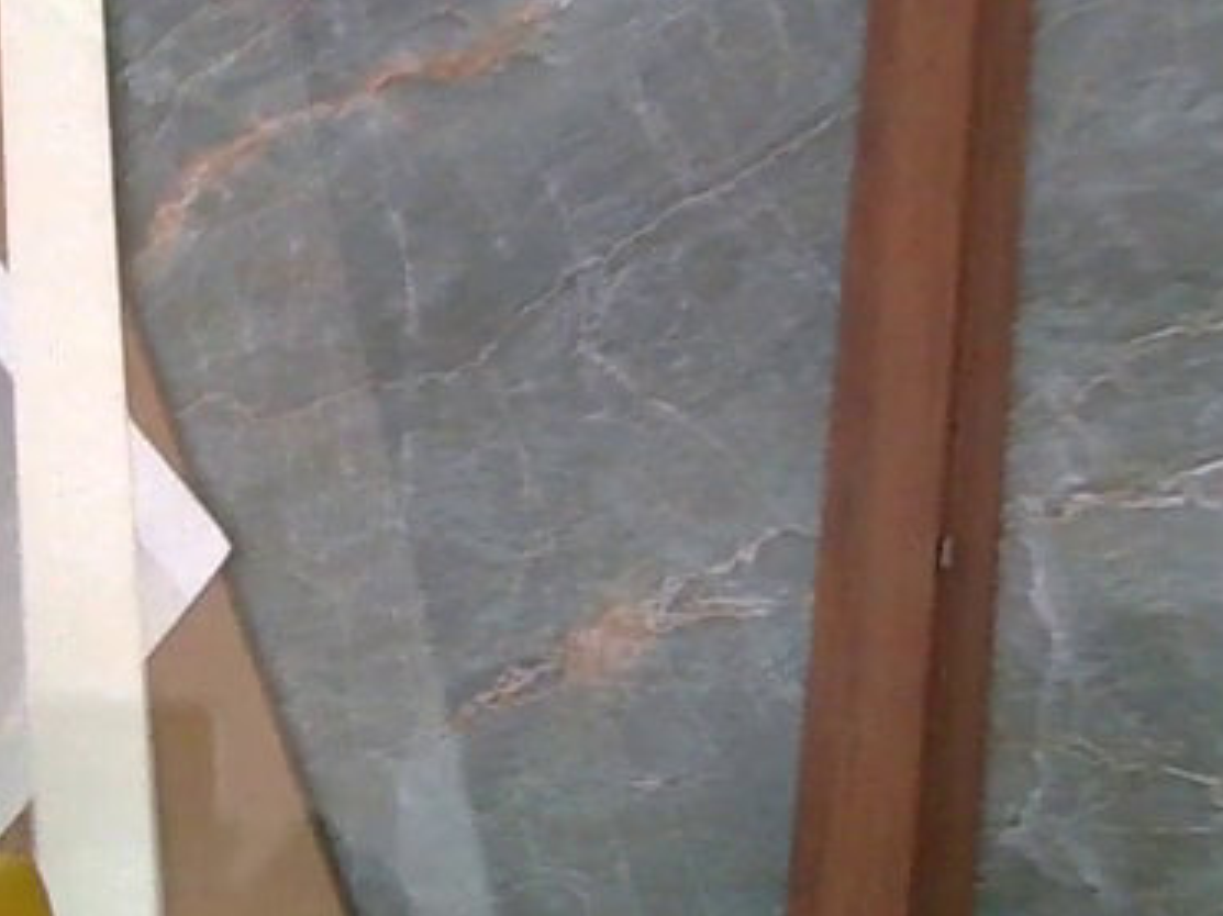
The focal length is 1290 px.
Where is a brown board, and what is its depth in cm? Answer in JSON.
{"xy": [904, 591], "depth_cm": 15.9}
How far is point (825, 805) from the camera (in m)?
0.159
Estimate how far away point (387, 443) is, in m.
0.205
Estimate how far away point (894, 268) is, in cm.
16.8
